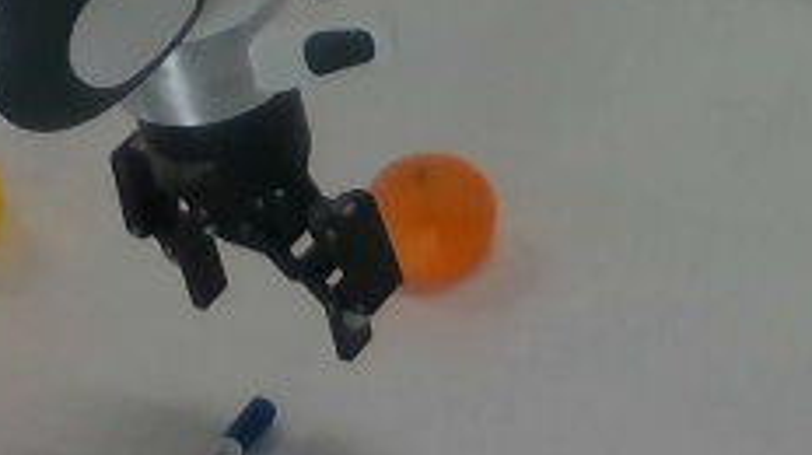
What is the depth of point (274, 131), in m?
0.97
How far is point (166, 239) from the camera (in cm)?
106.5
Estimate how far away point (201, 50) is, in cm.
91.7
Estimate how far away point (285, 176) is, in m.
0.99
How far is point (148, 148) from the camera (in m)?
0.98
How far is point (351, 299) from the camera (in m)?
1.02
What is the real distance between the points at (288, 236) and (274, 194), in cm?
2.7
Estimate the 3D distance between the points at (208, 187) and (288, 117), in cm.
4.8
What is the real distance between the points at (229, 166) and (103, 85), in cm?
13.8
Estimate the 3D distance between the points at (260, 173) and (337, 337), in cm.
11.1
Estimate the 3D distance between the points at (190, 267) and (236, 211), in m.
0.08
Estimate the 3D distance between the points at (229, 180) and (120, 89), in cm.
13.7
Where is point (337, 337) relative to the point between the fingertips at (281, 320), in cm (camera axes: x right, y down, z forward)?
3.5, 0.5, -3.8
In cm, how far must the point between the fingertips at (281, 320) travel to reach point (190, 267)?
5.3
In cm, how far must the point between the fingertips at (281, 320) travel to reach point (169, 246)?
6.8
